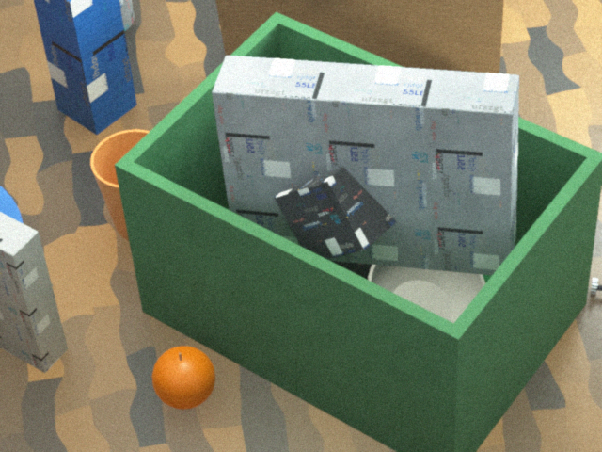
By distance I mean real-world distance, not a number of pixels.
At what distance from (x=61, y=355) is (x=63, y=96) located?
13.98 inches

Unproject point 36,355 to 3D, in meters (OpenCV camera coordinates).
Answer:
(-0.266, 0.130, 1.622)

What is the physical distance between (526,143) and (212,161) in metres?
0.33

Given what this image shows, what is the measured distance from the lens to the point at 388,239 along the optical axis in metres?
1.50

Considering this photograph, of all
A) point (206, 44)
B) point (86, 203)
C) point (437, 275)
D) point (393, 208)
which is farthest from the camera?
point (206, 44)

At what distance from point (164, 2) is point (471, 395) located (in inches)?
30.61

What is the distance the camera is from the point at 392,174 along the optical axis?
4.727 feet

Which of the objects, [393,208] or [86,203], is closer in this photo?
[393,208]

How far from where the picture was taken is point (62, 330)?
1633 mm

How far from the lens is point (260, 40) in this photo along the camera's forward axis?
1.63 m

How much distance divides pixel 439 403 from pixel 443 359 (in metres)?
0.07

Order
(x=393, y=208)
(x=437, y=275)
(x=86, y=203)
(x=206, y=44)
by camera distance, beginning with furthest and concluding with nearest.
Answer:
1. (x=206, y=44)
2. (x=86, y=203)
3. (x=437, y=275)
4. (x=393, y=208)

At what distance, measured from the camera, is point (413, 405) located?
148.0 centimetres

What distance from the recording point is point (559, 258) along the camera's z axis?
4.971ft

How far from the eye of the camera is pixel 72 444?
157.9cm

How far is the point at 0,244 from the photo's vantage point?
59.60 inches

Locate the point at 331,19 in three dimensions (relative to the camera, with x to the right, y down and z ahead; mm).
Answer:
(34, -231, 1804)

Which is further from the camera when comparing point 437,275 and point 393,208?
point 437,275

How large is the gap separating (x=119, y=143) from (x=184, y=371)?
0.970 feet

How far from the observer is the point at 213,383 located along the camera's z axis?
1.58 meters

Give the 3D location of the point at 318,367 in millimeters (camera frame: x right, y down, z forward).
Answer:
(17, 135, 1541)

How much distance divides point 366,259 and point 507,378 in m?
0.18
